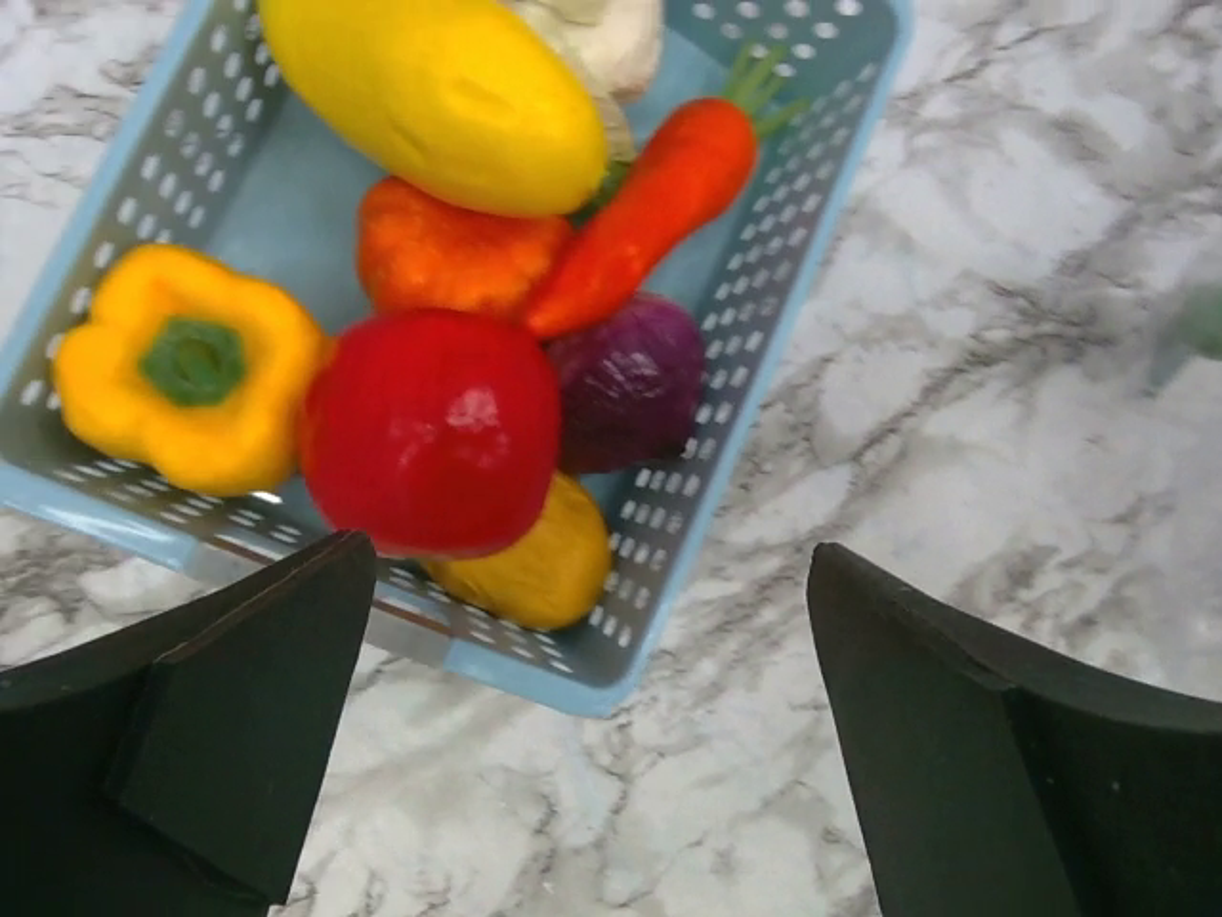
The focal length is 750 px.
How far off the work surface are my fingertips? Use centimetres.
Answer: 18.0
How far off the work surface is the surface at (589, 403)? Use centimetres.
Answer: 7.3
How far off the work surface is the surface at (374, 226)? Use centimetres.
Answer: 5.7
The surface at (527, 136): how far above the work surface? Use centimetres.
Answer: 11.3
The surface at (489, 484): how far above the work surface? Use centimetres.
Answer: 11.7
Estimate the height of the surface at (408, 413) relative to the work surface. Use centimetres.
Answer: 12.1
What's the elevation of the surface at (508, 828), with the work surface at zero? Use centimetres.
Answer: 0.0
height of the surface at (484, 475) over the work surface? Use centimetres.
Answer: 11.8
